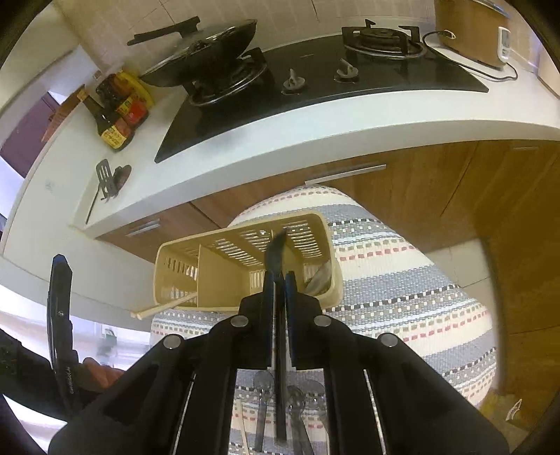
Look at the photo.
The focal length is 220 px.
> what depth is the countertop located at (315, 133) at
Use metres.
0.273 meters
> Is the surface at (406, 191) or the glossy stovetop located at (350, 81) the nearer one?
The glossy stovetop located at (350, 81)
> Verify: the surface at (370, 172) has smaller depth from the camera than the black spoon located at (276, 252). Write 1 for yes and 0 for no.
0
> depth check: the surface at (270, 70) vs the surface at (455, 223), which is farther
The surface at (455, 223)
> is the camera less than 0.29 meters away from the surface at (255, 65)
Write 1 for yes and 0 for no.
0
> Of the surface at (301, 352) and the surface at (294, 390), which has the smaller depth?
The surface at (301, 352)
